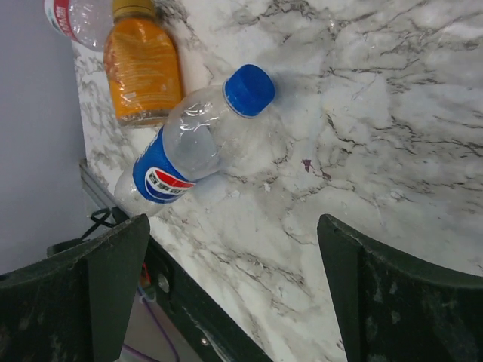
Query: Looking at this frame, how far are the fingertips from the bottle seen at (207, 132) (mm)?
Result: 102
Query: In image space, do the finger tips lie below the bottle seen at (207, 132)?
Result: yes
